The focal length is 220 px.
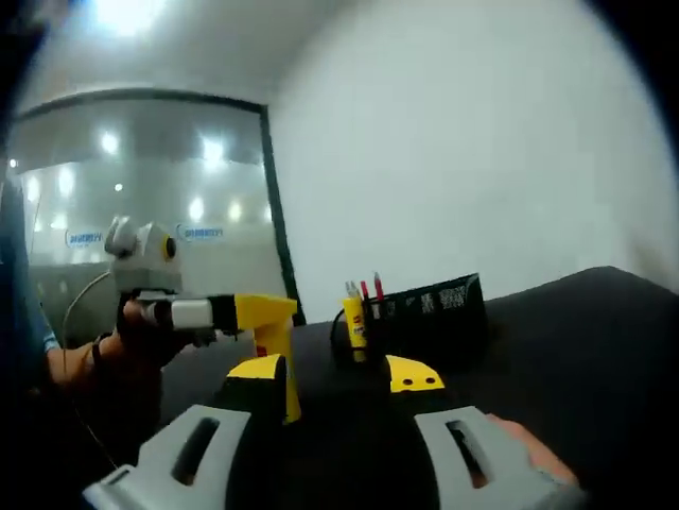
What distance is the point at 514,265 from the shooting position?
1.441 ft

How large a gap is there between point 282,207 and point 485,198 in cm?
100.0

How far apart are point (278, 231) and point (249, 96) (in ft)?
3.606

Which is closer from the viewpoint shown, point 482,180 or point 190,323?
point 190,323

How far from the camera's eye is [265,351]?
0.549ft

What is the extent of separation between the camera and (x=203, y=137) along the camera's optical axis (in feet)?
3.336

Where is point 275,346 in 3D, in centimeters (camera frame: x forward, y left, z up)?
(16.8, 5.1, -7.5)

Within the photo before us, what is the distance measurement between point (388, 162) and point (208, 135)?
1081 mm

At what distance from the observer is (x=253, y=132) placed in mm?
1263

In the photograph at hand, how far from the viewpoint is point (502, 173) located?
0.435 m

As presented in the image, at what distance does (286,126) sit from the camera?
3.735 feet

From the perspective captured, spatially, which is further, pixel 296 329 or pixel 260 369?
pixel 296 329

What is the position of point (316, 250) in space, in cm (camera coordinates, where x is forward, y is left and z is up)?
(99.6, 9.3, 1.9)

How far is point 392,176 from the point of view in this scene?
69.0cm

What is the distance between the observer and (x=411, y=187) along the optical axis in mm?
645

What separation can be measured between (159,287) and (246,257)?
3.089 feet

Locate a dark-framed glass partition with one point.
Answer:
[139,202]

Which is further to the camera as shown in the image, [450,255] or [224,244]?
[224,244]
